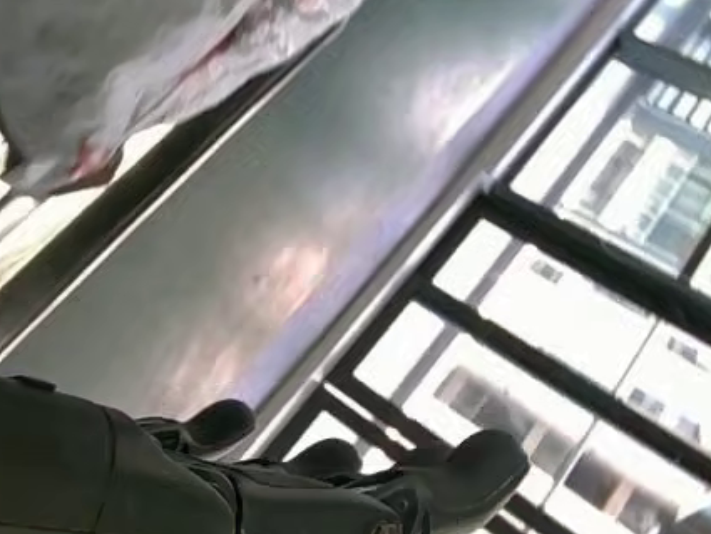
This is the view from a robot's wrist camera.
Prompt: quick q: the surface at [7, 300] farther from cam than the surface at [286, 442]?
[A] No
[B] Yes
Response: [A]

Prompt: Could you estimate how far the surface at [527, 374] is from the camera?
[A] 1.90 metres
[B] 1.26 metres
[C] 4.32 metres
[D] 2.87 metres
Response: [A]

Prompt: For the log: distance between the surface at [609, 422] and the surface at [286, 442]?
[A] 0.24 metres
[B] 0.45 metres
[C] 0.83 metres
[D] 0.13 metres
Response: [C]

